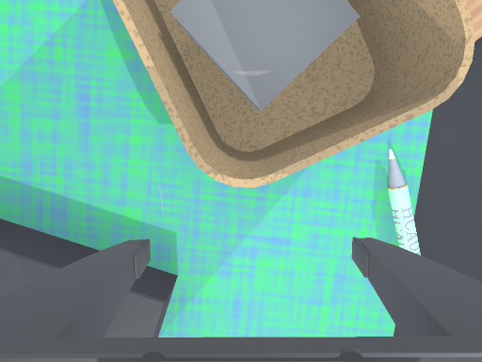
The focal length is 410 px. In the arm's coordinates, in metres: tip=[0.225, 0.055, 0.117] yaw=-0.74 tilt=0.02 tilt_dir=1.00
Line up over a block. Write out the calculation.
Block: at (263, 38)
Where the gripper would land: (250, 210)
Error right in the image ≈ 0.005 m
Error up in the image ≈ 0.078 m
Image right, in the arm's axes = (cos(yaw), sin(yaw)) = (cos(-0.74), sin(-0.74)) = (0.738, -0.674)
Image up, in the arm's axes = (-sin(yaw), cos(yaw)) = (0.674, 0.738)
Move = error right × image right + error up × image up = 0.005 × (0.738, -0.674) + 0.078 × (0.674, 0.738) = (0.056, 0.054) m
Target = tip + move = (0.225, 0.055) + (0.056, 0.054) = (0.281, 0.109) m
Length of the move = √(0.056² + 0.054²) = 0.078 m
Lined up already (within 0.02 m)? 0.078 ≥ 0.02, so no
